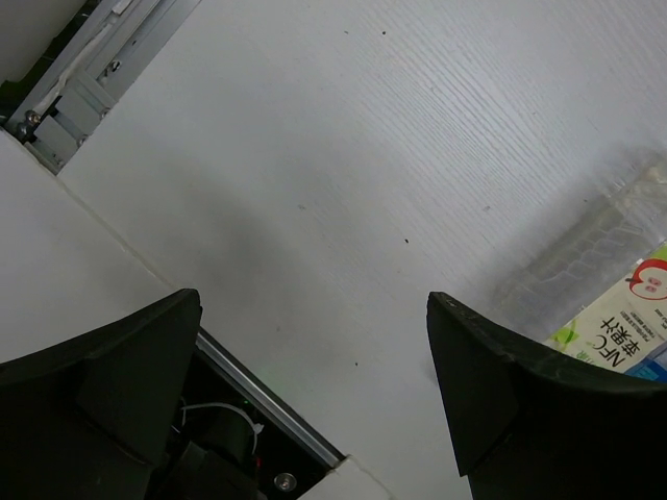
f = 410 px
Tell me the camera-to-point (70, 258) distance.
approx. 0.332 metres

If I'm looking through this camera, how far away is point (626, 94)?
approx. 0.293 metres

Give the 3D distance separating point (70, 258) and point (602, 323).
approx. 0.390 metres

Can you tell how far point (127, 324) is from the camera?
approx. 0.106 metres

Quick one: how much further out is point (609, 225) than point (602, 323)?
approx. 0.065 metres

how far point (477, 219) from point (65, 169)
approx. 0.328 metres

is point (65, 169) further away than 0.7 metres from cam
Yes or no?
no

